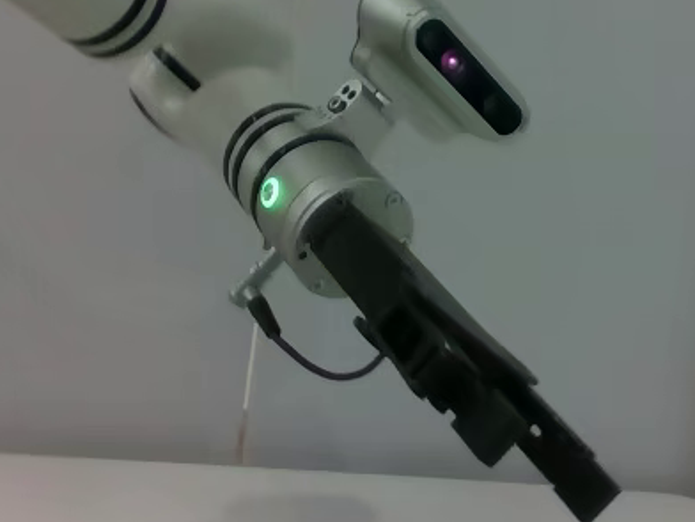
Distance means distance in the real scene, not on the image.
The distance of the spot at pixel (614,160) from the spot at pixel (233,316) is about 306 millimeters.
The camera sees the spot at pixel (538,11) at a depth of 768 millimeters.
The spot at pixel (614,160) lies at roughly 796 millimeters from the camera.
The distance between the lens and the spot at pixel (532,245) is 799 millimeters.
